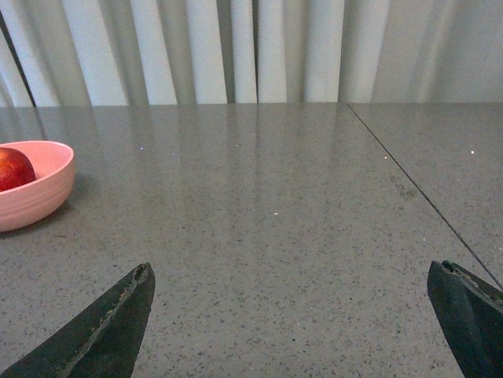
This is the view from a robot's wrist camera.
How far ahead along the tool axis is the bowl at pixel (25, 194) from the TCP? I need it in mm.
Approximately 179 mm.
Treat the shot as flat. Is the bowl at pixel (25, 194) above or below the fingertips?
The bowl at pixel (25, 194) appears above the fingertips in the shot.
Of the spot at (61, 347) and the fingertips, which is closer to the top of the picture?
The fingertips are closer to the top edge than the spot at (61, 347).
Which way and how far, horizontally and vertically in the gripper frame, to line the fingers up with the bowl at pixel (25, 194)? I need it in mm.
Shift 210 mm to the left and 79 mm down.
